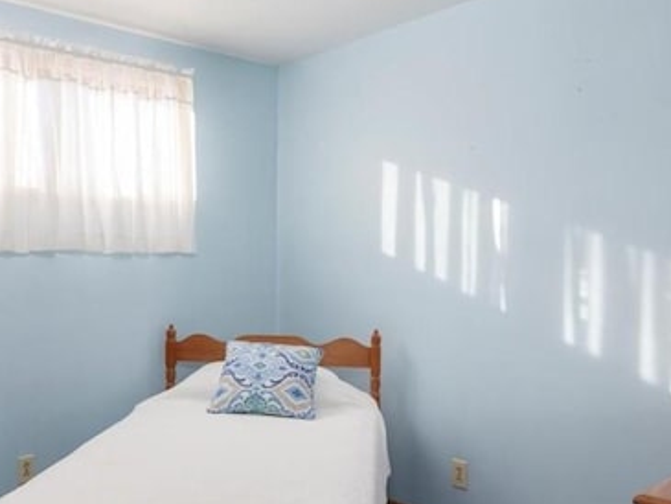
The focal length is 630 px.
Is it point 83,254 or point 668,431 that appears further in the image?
point 83,254

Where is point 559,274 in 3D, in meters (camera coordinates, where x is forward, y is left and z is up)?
(2.80, -0.91, -0.10)

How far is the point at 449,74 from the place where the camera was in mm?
3157

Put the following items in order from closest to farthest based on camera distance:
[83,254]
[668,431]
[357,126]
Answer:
[668,431]
[83,254]
[357,126]

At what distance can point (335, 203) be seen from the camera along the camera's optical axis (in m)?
3.62

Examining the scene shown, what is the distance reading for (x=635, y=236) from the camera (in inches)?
102

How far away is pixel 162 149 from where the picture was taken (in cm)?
329

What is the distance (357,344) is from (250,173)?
125cm

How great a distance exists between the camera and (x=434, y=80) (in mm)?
3212

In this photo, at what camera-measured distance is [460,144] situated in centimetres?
311

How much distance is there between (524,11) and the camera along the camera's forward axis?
115 inches

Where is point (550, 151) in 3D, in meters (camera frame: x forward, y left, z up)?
(2.83, -0.88, 0.42)

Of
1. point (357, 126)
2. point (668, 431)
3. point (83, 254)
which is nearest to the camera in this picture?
point (668, 431)

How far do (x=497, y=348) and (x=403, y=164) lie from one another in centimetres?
102

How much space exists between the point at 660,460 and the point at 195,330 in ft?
7.31

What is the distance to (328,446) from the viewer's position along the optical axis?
7.53ft

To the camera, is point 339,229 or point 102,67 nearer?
point 102,67

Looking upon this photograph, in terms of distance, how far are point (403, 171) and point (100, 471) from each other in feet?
6.88

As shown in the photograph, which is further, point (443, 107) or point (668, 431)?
point (443, 107)

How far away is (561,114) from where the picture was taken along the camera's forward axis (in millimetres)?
2800

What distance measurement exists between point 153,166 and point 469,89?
1615 mm

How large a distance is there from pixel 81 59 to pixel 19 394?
65.0 inches

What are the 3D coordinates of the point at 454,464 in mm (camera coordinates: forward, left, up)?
(3091, -553, -1014)
